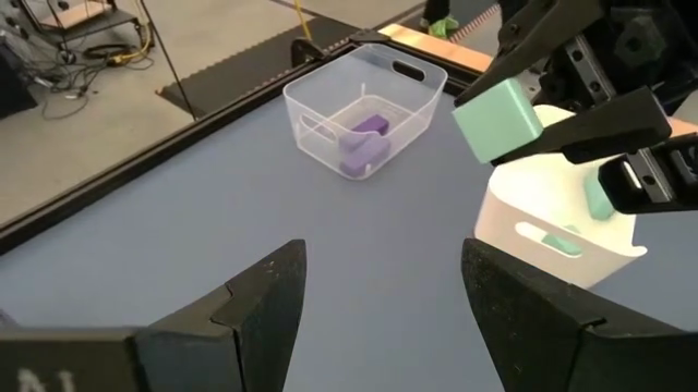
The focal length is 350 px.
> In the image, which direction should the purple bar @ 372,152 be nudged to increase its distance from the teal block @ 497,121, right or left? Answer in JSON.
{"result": "left"}
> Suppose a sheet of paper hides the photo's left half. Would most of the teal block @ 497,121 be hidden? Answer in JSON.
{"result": "no"}
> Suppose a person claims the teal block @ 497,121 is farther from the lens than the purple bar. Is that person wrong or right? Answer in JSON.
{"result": "wrong"}
